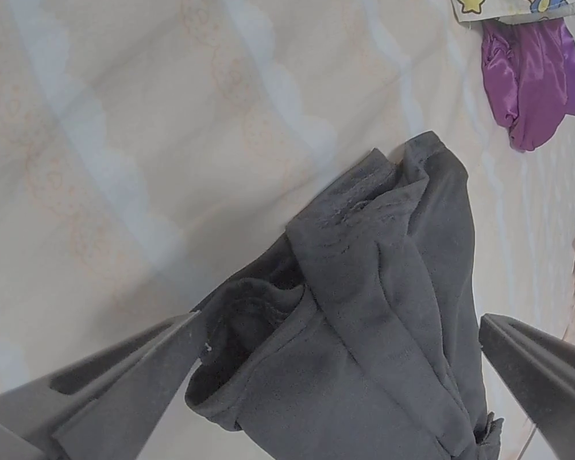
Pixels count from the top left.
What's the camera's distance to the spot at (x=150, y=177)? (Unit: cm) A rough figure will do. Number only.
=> 11
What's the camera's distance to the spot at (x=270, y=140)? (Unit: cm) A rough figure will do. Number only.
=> 13
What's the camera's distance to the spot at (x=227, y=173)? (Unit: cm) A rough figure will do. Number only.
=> 12
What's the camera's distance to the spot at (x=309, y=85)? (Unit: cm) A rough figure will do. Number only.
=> 13
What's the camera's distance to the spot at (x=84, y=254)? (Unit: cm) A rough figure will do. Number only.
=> 10
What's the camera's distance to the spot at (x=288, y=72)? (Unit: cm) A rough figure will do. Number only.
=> 12
